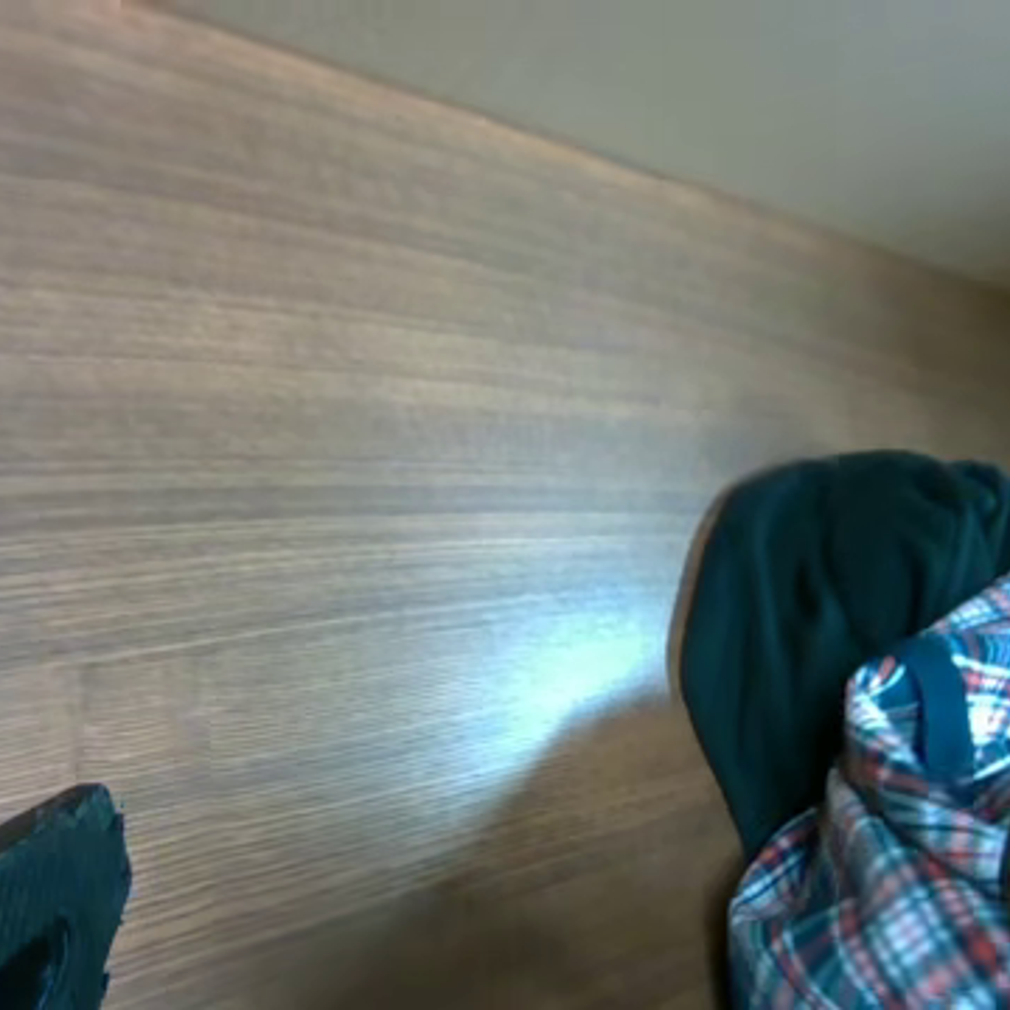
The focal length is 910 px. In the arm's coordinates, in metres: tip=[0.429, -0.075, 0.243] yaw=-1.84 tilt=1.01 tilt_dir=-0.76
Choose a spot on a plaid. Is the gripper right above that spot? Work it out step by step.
Plaid: pixel (865, 921)
Where the gripper would land: (68, 855)
Offset right in the image ≈ 0.293 m
Offset up in the image ≈ -0.021 m
Image right, in the arm's axes = (cos(yaw), sin(yaw)) = (cos(-1.84), sin(-1.84)) = (-0.266, -0.964)
Image up, in the arm's axes = (-sin(yaw), cos(yaw)) = (0.964, -0.266)
Move = offset right × image right + offset up × image up = 0.293 × (-0.266, -0.964) + (-0.021) × (0.964, -0.266) = (-0.098, -0.277) m
Goal = tip + move = (0.429, -0.075) + (-0.098, -0.277) = (0.331, -0.352) m
Distance to move = √((-0.098)² + (-0.277)²) = 0.294 m
Lined up (within 0.02 m)? 0.294 ≥ 0.02, so no
